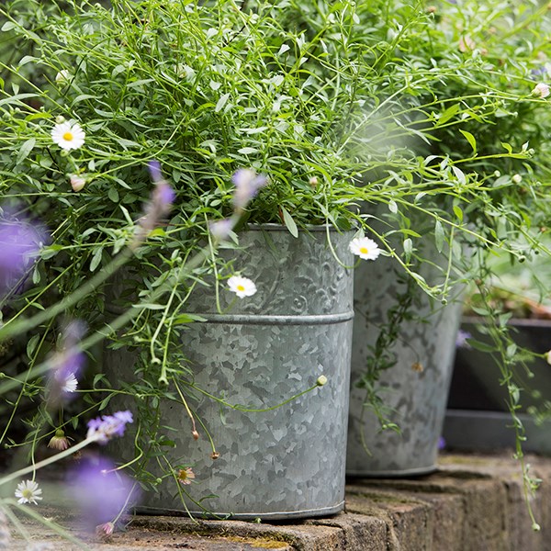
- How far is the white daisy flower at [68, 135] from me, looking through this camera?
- 87.4 cm
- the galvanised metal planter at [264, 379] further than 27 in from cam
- yep
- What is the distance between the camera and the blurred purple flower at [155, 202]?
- 84.7 cm
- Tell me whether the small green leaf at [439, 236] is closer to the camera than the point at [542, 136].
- yep
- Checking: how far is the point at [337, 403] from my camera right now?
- 98.8 cm
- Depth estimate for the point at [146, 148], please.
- 91.6 cm
